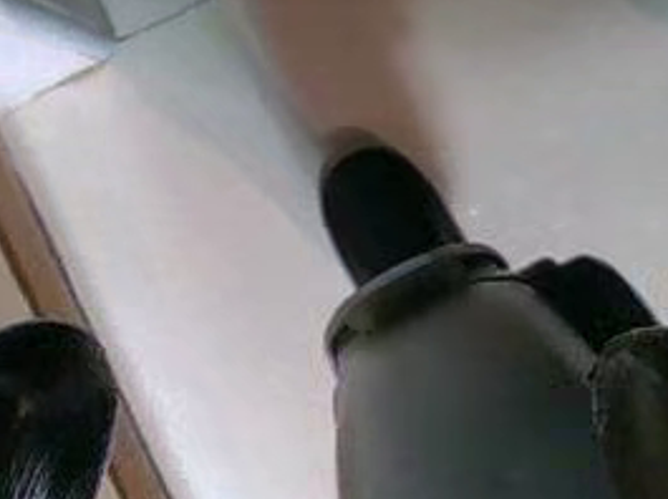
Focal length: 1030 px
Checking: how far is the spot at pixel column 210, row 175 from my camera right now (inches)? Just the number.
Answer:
24.7
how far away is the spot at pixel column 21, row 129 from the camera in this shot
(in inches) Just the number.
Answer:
24.6
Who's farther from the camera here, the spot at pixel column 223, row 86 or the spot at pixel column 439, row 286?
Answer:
spot at pixel column 223, row 86
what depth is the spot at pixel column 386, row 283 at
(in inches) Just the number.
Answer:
10.8
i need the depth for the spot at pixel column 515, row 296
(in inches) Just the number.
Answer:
9.8
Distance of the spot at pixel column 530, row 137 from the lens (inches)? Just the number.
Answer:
24.4
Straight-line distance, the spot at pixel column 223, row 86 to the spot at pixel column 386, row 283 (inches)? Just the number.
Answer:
14.4
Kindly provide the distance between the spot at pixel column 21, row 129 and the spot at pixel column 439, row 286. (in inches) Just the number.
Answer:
16.8
